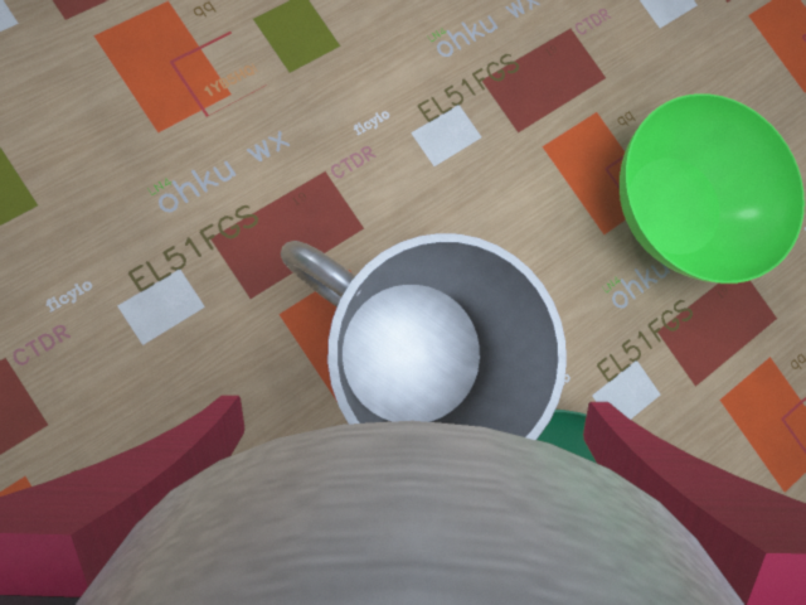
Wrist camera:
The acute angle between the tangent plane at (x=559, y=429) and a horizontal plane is 37°.
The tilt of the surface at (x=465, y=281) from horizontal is 90°.
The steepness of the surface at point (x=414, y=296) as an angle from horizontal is 0°.
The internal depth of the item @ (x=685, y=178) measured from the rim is 3.2 cm.
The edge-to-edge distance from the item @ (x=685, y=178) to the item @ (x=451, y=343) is 9.6 cm.
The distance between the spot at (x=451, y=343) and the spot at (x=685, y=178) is 19.0 cm.
